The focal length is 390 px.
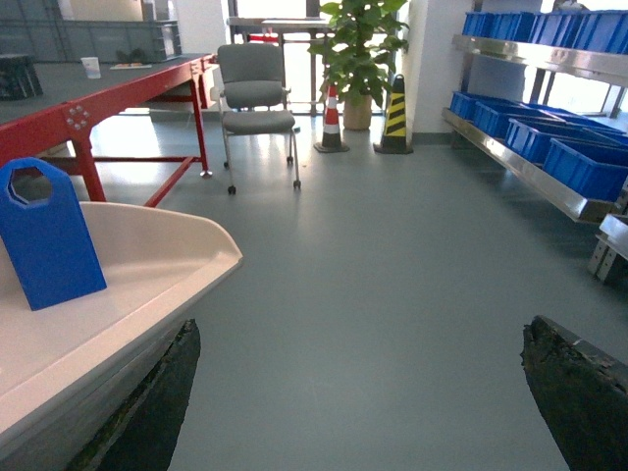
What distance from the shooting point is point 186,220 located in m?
0.31

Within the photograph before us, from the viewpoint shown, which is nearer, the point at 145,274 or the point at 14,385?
the point at 14,385

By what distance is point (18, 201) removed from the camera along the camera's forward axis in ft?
0.83

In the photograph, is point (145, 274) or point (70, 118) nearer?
point (145, 274)

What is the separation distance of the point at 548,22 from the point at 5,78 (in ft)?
8.41

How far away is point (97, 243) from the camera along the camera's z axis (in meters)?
0.29

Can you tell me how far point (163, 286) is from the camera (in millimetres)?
270

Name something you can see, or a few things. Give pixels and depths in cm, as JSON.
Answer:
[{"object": "tray floor", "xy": [128, 286], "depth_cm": 27.5}]

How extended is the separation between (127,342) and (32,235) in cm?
10.7

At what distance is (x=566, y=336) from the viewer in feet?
0.29

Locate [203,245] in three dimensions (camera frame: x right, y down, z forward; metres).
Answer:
(-0.089, 0.001, 0.294)

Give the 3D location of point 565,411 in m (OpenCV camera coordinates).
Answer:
(0.051, 0.035, 0.081)

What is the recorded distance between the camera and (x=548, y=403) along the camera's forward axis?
8.8cm

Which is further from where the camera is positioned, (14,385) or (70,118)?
(70,118)

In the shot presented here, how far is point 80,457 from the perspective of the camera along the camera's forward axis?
0.198 ft

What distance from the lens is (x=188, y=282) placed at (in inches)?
9.90

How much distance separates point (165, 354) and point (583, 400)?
85mm

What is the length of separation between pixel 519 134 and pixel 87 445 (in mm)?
2765
